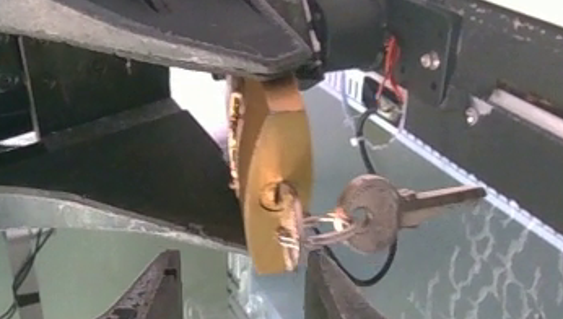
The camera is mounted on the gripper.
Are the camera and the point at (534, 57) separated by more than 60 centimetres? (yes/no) no
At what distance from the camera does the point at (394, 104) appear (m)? Looks like 0.597 metres.
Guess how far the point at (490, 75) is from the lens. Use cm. The camera is 49.0 centimetres from the point at (490, 75).
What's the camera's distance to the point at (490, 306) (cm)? Looks like 52.4 centimetres.
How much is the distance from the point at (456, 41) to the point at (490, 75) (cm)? ~4.1 centimetres
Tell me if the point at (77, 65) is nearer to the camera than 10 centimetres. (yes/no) no
